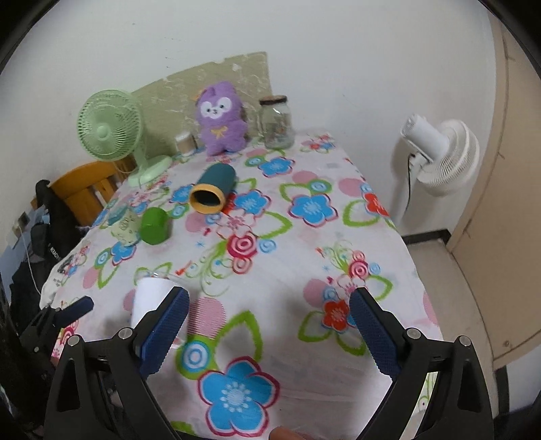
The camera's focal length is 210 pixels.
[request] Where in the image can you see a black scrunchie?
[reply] not in view
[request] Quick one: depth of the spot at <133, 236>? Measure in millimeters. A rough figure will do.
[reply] approximately 333 millimeters
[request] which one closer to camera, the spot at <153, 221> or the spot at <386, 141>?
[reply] the spot at <153, 221>
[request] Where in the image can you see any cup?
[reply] <149, 298>
